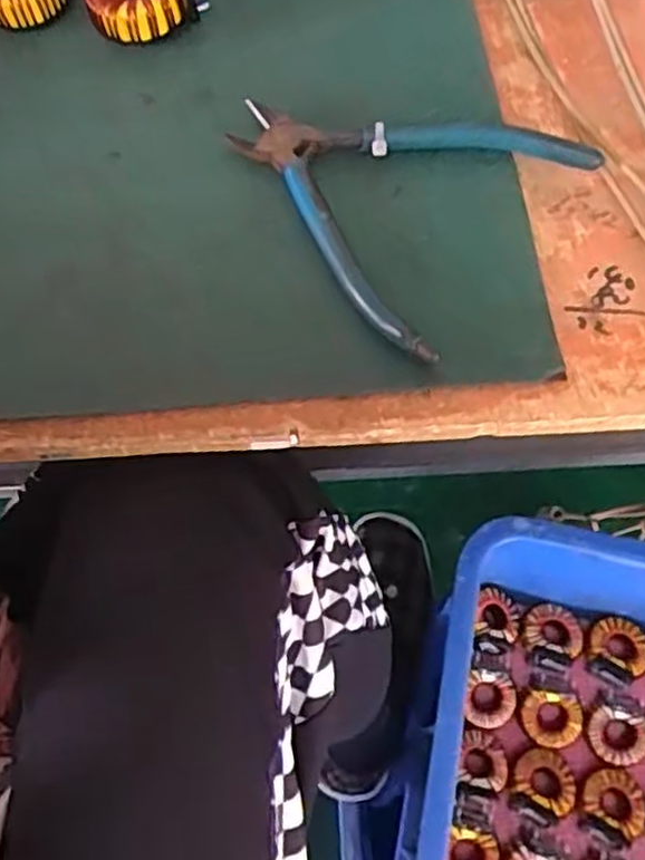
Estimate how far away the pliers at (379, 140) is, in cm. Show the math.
Edge pixels: (228, 135), (603, 164)
Actual size parallel to the image plane ≈ 16.1 cm
Size in the image = sqrt((603 - 228)^2 + (164 - 135)^2) = 376 px
Focal length ≈ 750 px
Depth = focal length * actual size / size in the image = 750 * 16.1 / 376 = 32.1 cm
